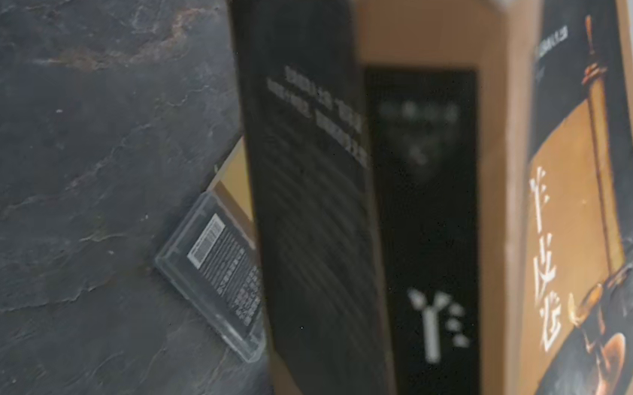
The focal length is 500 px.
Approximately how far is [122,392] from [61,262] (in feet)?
0.21

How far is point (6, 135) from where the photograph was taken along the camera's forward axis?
25.8 centimetres

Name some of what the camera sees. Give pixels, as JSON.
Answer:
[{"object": "dark brown book", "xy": [442, 245]}]

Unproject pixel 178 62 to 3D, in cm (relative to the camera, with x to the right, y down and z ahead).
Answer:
(-7.9, -7.9, 35.1)

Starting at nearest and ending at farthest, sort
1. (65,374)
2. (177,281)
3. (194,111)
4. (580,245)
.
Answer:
(580,245)
(65,374)
(177,281)
(194,111)

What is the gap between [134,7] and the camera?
13.01 inches

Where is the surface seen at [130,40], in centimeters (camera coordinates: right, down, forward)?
(-9.7, -8.2, 32.3)

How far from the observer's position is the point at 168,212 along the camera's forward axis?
0.32m

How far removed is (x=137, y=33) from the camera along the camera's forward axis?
12.97 inches

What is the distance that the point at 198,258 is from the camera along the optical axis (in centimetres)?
31.6

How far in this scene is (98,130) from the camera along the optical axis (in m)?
0.29

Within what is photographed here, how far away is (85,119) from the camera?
0.950 ft

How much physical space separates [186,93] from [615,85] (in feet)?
0.89

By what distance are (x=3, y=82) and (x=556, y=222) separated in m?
0.24

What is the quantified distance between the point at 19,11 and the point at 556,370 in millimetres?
273

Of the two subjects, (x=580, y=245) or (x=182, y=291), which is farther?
(x=182, y=291)

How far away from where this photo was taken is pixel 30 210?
259mm
